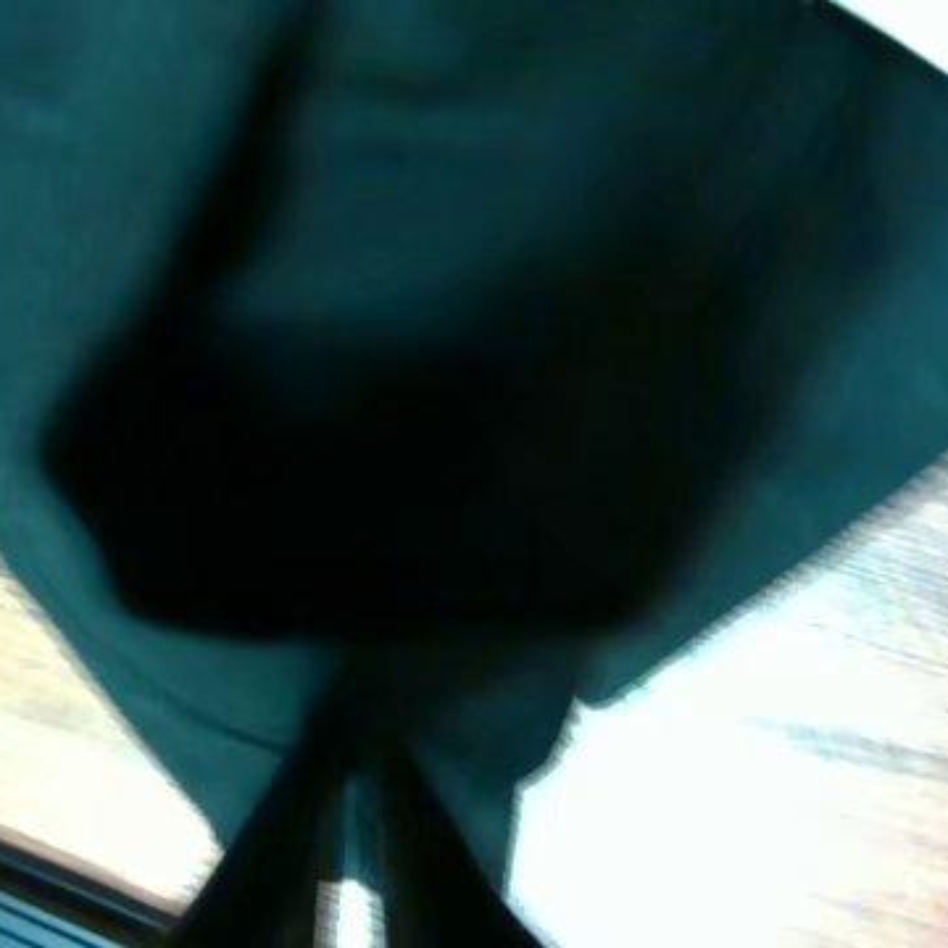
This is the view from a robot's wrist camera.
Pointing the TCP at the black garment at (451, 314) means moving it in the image up.
